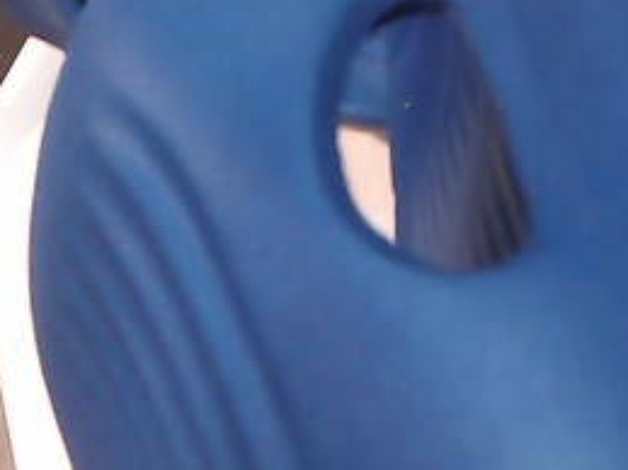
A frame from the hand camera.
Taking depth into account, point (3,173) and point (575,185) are 68.3 centimetres apart.
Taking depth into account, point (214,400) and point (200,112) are 2.5 centimetres apart.
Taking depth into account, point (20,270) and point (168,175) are 55.5 centimetres apart.
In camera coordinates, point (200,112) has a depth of 9.5 centimetres.
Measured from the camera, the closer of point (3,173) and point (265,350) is point (265,350).
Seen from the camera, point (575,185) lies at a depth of 7.9 centimetres.
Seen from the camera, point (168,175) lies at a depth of 9.5 centimetres.
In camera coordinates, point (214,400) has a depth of 8.8 centimetres.
